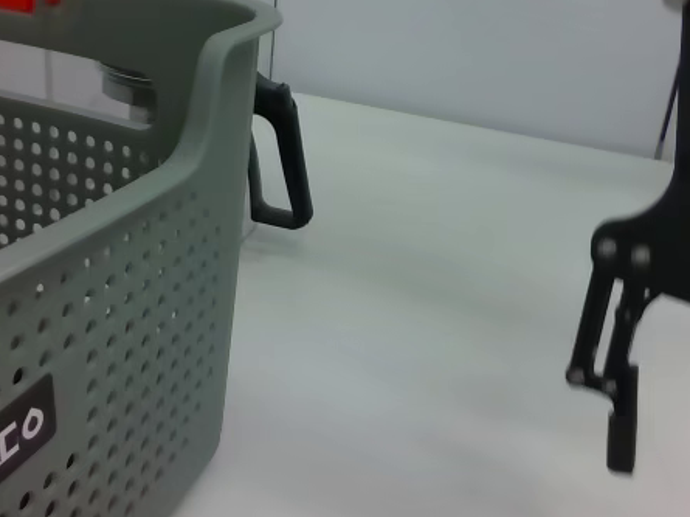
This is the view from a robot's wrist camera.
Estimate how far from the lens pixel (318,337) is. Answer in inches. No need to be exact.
20 in
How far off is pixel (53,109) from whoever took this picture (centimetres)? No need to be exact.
42 cm
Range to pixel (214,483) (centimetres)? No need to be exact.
40 cm
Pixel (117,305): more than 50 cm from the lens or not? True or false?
False
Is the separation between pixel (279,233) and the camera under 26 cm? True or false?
False
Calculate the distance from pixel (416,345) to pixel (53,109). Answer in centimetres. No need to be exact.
23 cm
